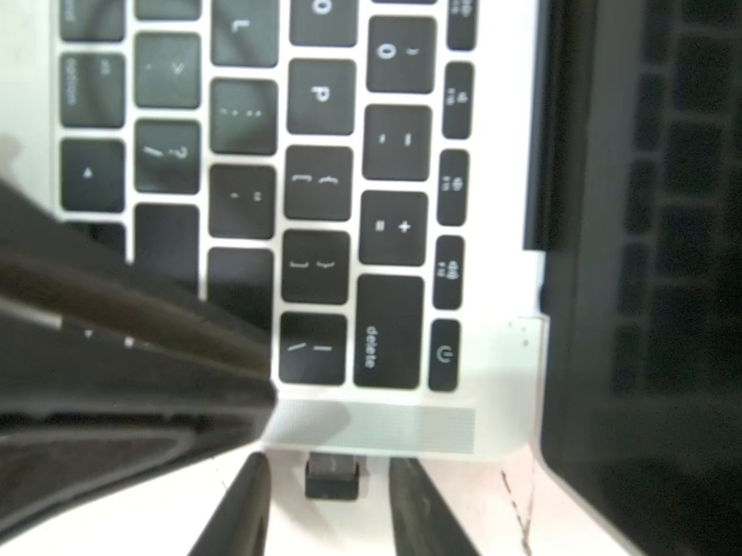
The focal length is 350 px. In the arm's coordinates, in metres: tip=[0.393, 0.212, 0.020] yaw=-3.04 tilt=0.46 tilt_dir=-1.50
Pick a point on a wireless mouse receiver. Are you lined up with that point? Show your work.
Wireless mouse receiver: at (332, 476)
Going straight down, the gripper lands at: (329, 471)
Offset right in the image ~ 0.001 m
Offset up in the image ~ 0.000 m
Image right, in the arm's axes = (cos(yaw), sin(yaw)) = (cos(-3.04), sin(-3.04)) = (-0.995, -0.101)
Image up, in the arm's axes = (-sin(yaw), cos(yaw)) = (0.101, -0.995)
Move = offset right * image right + offset up * image up = 0.001 * (-0.995, -0.101) + 0.000 * (0.101, -0.995) = (-0.001, 0.000) m
Goal = tip + move = (0.393, 0.212) + (-0.001, 0.000) = (0.392, 0.212) m
Distance to move = sqrt((-0.001)**2 + 0.000**2) = 0.001 m
Lined up (within 0.02 m)? 0.001 < 0.02, so yes
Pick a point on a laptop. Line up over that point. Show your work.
Laptop: at (503, 377)
Going straight down, the gripper lands at: (329, 471)
Offset right in the image ~ 0.044 m
Offset up in the image ~ 0.026 m
Image right, in the arm's axes = (cos(yaw), sin(yaw)) = (cos(-3.04), sin(-3.04)) = (-0.995, -0.101)
Image up, in the arm's axes = (-sin(yaw), cos(yaw)) = (0.101, -0.995)
Move = offset right * image right + offset up * image up = 0.044 * (-0.995, -0.101) + 0.026 * (0.101, -0.995) = (-0.041, -0.030) m
Goal = tip + move = (0.393, 0.212) + (-0.041, -0.030) = (0.352, 0.182) m
Distance to move = sqrt((-0.041)**2 + (-0.030)**2) = 0.051 m
Lined up before moving (within 0.02 m)? 0.051 >= 0.02, so no
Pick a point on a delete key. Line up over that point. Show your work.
Delete key: at (389, 333)
Going straight down, the gripper lands at: (329, 471)
Offset right in the image ~ 0.015 m
Offset up in the image ~ 0.037 m
Image right, in the arm's axes = (cos(yaw), sin(yaw)) = (cos(-3.04), sin(-3.04)) = (-0.995, -0.101)
Image up, in the arm's axes = (-sin(yaw), cos(yaw)) = (0.101, -0.995)
Move = offset right * image right + offset up * image up = 0.015 * (-0.995, -0.101) + 0.037 * (0.101, -0.995) = (-0.011, -0.038) m
Goal = tip + move = (0.393, 0.212) + (-0.011, -0.038) = (0.382, 0.174) m
Distance to move = sqrt((-0.011)**2 + (-0.038)**2) = 0.040 m
Lined up before moving (within 0.02 m)? 0.040 >= 0.02, so no
